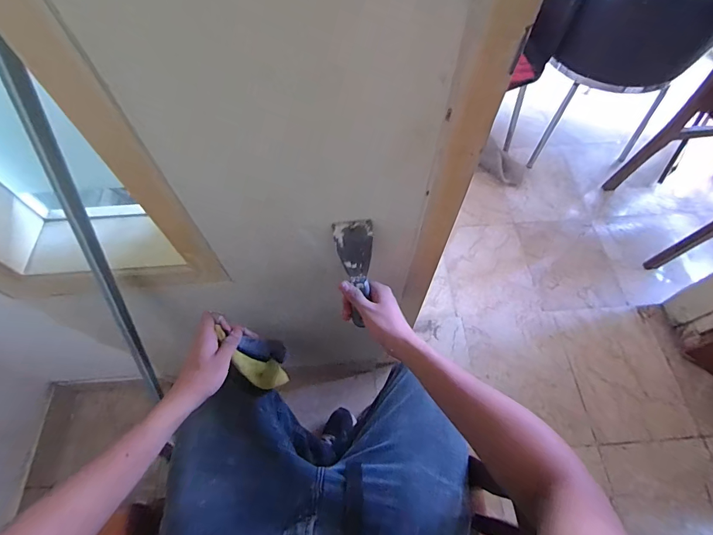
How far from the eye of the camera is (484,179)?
1.64 m

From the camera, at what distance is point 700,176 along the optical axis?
167.0cm

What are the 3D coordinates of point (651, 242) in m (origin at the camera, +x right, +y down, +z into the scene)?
(1.135, -0.096, 1.452)

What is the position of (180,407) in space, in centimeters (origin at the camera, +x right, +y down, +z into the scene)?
(-22.2, 17.7, 47.7)

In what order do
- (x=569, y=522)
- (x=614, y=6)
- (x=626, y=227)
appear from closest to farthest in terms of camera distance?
(x=569, y=522)
(x=614, y=6)
(x=626, y=227)

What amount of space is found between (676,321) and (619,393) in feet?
1.08

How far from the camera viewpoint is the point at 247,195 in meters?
0.45

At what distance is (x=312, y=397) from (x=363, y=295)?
2.224ft

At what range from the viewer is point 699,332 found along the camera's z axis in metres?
1.14

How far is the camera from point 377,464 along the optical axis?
0.56m

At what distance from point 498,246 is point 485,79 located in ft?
4.02

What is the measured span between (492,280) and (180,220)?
114.9 centimetres

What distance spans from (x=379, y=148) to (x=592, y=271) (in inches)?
52.48

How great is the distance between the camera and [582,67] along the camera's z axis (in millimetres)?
1260

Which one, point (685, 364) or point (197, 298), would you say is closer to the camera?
point (197, 298)

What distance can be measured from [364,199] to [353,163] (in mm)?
55

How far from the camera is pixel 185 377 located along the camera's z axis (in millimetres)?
490

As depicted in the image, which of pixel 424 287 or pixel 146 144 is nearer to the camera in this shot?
pixel 146 144

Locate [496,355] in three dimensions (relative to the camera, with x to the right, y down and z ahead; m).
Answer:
(0.439, 0.274, 1.183)

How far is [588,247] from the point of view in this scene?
1436 mm

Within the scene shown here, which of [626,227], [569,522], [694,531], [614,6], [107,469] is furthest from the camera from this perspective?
[626,227]

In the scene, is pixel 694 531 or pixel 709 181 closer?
pixel 694 531

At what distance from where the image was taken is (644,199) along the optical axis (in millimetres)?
1552
